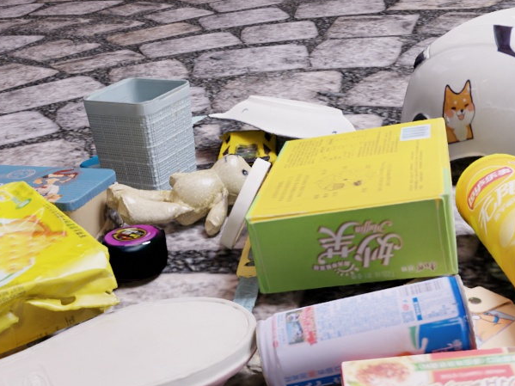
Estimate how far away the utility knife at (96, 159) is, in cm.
100.2
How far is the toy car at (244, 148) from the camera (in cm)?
90.3
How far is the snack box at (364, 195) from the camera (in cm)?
68.4
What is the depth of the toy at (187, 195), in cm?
77.1
